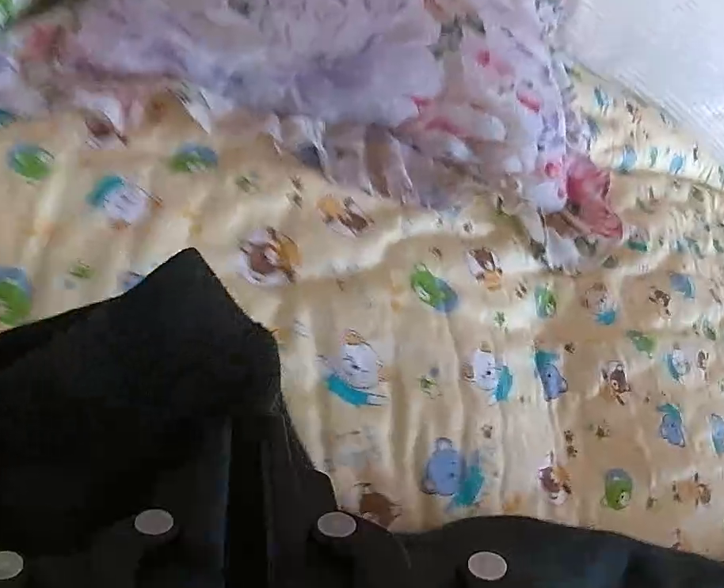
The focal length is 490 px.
Please report the distance between the lens and point (x=285, y=236). Roughly is fine.
24 centimeters

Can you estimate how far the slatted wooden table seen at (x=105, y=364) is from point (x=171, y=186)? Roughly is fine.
not in the image

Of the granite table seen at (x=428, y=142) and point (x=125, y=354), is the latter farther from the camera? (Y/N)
no granite table in this image

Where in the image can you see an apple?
can't see any apple

Point (x=120, y=148) from the bed seen at (x=531, y=324), distance? Roughly is fine.
26 centimeters

